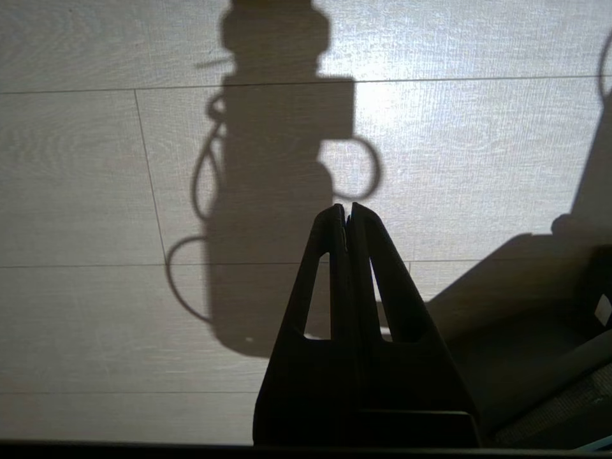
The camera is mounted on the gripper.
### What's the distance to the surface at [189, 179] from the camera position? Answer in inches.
From the viewpoint of this photo, the surface at [189, 179] is 17.6 inches away.

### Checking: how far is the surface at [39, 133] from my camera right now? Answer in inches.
The z-distance from the camera to the surface at [39, 133] is 17.1 inches.

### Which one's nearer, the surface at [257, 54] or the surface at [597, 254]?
Measured from the camera, the closer of the surface at [257, 54] and the surface at [597, 254] is the surface at [257, 54].

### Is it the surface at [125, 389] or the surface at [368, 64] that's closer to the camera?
For the surface at [125, 389] versus the surface at [368, 64], closer to the camera is the surface at [368, 64].

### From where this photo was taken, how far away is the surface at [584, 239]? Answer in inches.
Seen from the camera, the surface at [584, 239] lies at a depth of 18.0 inches.

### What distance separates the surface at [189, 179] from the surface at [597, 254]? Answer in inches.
The Euclidean distance from the surface at [189, 179] to the surface at [597, 254] measures 18.1 inches.

